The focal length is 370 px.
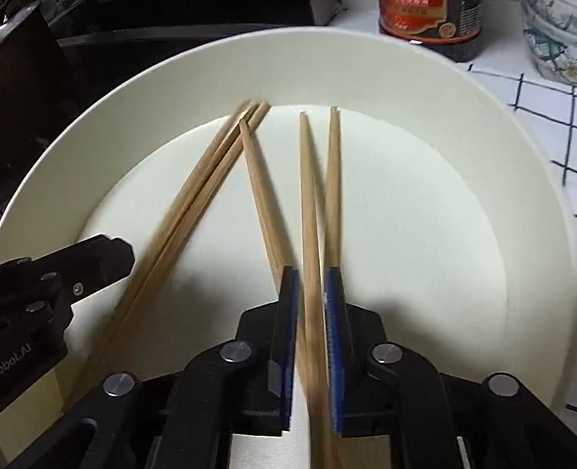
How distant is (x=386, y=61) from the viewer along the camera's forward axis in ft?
0.624

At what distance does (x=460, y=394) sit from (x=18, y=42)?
35.0 cm

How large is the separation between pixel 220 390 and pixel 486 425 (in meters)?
0.050

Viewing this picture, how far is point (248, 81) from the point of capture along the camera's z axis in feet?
0.791

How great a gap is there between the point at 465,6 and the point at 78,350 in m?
0.371

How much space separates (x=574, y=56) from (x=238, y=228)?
0.274 metres

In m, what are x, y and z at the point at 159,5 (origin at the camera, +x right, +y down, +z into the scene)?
(-0.183, -0.307, 0.416)

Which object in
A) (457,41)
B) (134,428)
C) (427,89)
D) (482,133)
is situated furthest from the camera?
(457,41)

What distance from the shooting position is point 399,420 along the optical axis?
2.31 inches

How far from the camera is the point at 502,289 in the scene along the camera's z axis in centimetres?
15.3

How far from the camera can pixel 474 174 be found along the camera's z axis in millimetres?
177

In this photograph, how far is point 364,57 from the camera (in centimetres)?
19.8

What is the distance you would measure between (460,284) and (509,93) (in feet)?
0.574

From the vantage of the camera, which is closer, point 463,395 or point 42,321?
point 463,395

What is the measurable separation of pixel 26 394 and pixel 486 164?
26.8cm

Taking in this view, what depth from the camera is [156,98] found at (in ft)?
0.775

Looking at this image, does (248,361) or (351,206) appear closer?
(248,361)

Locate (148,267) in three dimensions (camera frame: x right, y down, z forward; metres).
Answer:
(-0.079, 0.020, 0.199)

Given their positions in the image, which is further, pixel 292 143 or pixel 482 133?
pixel 292 143

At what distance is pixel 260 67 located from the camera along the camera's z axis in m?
0.232

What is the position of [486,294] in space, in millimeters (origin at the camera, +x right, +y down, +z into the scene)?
(92, 30, 156)

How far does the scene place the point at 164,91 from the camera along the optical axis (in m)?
0.235

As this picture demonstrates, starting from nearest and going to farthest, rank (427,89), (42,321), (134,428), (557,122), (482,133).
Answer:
(134,428), (42,321), (482,133), (427,89), (557,122)
